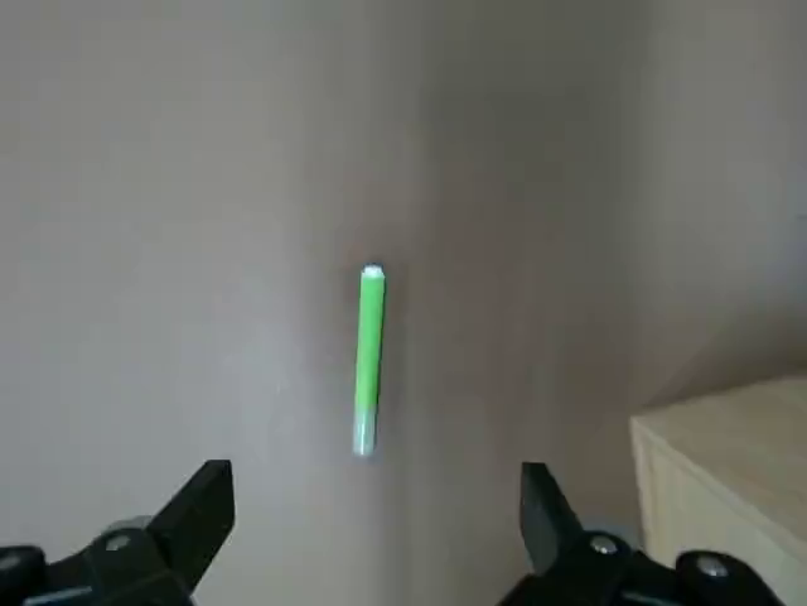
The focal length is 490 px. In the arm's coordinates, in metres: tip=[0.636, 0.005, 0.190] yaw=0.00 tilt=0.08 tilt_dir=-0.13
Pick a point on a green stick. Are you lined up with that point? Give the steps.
Green stick: at (368, 359)
Where the gripper would land: (377, 347)
Error right in the image ≈ -0.006 m
Error up in the image ≈ -0.008 m
Image right, in the arm's axes = (cos(yaw), sin(yaw)) = (cos(0.00), sin(0.00)) = (1.000, 0.000)
Image up, in the arm's axes = (-sin(yaw), cos(yaw)) = (0.000, 1.000)
Move = error right · image right + error up · image up = -0.006 · (1.000, 0.000) + (-0.008) · (0.000, 1.000) = (-0.006, -0.008) m
New position = tip + move = (0.636, 0.005) + (-0.006, -0.008) = (0.630, -0.003) m
Length of the move = √((-0.006)² + (-0.008)²) = 0.010 m
Lined up (within 0.02 m)? 0.010 < 0.02, so yes
